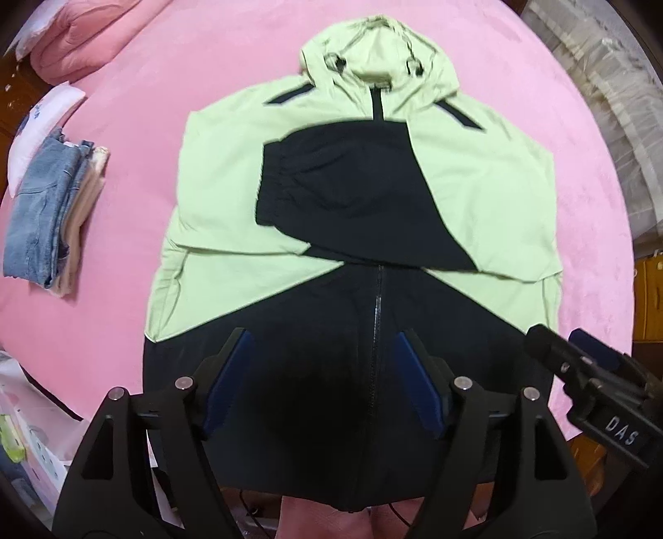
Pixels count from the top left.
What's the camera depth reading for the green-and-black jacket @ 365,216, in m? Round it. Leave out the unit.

0.28

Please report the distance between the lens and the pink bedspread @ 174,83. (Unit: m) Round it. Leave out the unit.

0.33

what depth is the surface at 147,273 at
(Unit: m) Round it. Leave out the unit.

0.28

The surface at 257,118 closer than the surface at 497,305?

no

